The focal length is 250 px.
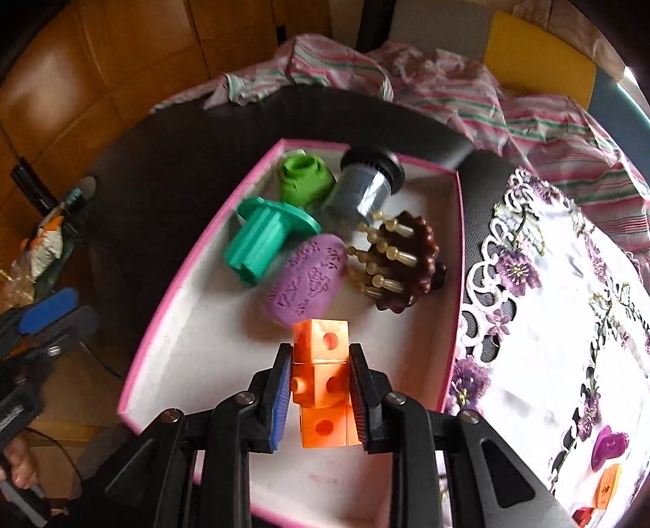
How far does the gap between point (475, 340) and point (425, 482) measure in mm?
147

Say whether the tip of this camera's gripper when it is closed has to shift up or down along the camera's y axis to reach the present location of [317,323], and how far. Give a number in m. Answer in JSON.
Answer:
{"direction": "up", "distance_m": 0.019}

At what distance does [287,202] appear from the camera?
0.20 metres

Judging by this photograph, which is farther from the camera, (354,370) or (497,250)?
(497,250)

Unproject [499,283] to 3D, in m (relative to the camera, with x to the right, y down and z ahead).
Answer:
(0.157, 0.000, 0.177)

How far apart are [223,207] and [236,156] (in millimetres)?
151

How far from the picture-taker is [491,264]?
18.6cm

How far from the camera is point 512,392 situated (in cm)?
13.5

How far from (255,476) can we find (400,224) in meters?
0.19

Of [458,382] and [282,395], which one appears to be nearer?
[282,395]

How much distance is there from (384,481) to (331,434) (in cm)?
7.1

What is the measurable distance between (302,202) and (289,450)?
0.18 meters

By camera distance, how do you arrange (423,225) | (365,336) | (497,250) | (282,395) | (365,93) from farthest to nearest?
1. (365,93)
2. (497,250)
3. (365,336)
4. (423,225)
5. (282,395)

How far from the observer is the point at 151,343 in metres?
0.15

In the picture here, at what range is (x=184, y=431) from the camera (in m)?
0.06

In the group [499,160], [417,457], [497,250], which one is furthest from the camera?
[499,160]

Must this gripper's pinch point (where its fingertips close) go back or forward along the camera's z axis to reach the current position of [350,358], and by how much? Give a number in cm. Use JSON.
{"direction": "back", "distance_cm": 2.2}

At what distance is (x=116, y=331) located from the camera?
18.7 cm

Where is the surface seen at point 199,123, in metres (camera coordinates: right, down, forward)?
(-0.243, -0.326, 0.386)

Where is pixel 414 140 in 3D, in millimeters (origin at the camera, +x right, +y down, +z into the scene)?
(133, -201, 290)

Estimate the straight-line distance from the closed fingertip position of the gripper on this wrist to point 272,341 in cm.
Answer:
5.1

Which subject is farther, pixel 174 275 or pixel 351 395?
pixel 174 275

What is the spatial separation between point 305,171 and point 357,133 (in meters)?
0.17

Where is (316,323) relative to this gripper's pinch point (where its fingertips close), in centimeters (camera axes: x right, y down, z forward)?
(-0.2, -1.9, -2.1)

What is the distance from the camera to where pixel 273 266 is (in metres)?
0.20

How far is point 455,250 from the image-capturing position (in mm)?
168

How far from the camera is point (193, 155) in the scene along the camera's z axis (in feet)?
1.04
